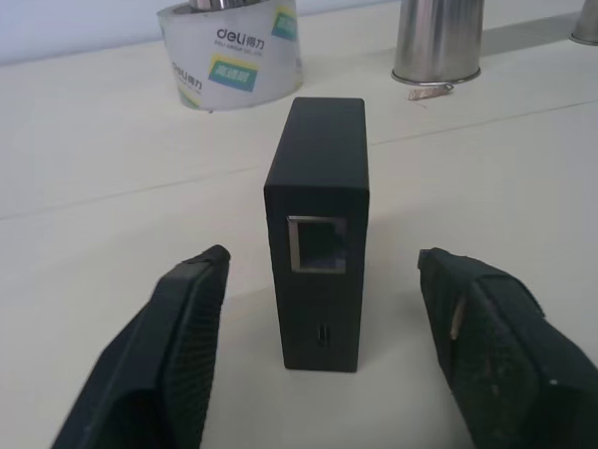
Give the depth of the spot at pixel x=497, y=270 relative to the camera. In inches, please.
3.2

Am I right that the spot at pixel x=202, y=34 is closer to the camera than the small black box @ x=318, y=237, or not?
no

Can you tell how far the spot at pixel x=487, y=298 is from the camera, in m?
0.071

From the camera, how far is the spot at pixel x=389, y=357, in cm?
10.3

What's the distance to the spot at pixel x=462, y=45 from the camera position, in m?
0.265

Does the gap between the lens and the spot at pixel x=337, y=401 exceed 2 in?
yes

